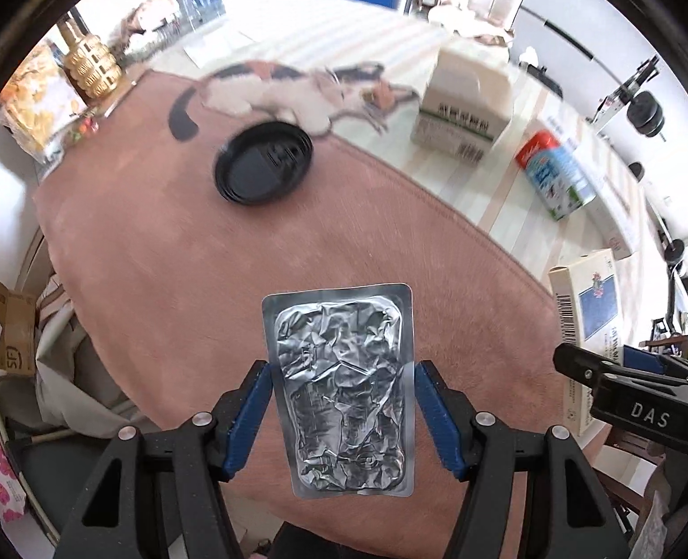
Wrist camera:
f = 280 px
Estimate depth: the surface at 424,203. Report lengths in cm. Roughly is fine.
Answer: ~23 centimeters
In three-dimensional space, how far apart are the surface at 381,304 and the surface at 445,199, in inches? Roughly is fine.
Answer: ~6 inches
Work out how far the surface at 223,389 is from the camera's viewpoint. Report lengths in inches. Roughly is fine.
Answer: ~7 inches
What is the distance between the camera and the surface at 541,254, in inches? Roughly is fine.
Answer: ~9 inches
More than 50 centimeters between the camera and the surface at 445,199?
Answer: No
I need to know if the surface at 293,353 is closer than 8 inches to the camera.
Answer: Yes
